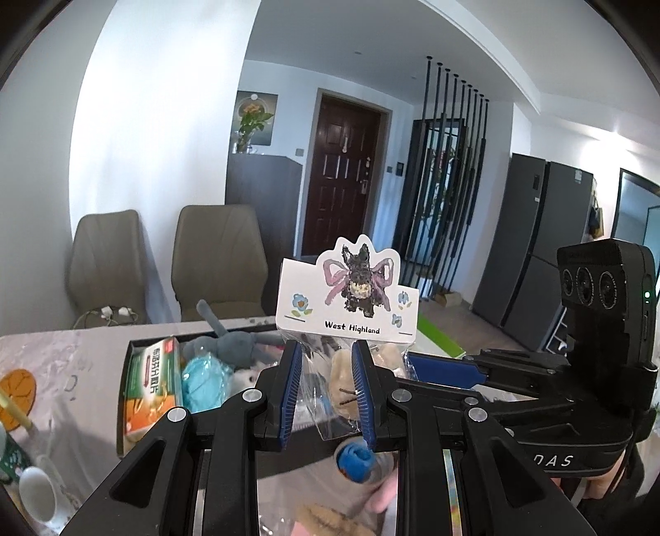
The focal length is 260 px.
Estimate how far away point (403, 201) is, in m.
3.238
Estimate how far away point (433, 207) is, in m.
2.292
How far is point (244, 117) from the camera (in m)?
1.117
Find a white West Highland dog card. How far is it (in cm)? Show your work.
Position in the image: (351, 295)
Edges: (344, 337), (355, 243)
Size in pixels = sqrt((355 - 344)^2 + (337 - 243)^2) = 95 px
Real size: about 5.9 cm
Depth = focal length * real size / size in pixels = 260 * 5.9 / 95 = 16.1 cm
